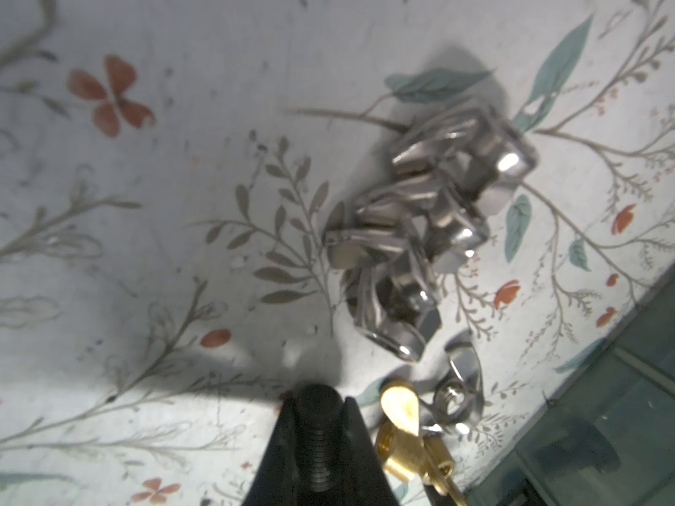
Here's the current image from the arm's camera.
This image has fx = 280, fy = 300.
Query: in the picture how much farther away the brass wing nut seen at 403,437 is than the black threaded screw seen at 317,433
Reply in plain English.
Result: The gap is 31 millimeters.
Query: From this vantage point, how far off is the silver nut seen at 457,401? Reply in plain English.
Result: Estimated at 117 millimeters.
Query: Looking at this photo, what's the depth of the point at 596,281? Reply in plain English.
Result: About 131 millimeters.
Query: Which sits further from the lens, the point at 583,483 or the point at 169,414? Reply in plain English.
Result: the point at 583,483
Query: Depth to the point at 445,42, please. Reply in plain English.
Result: Looks like 64 millimeters.
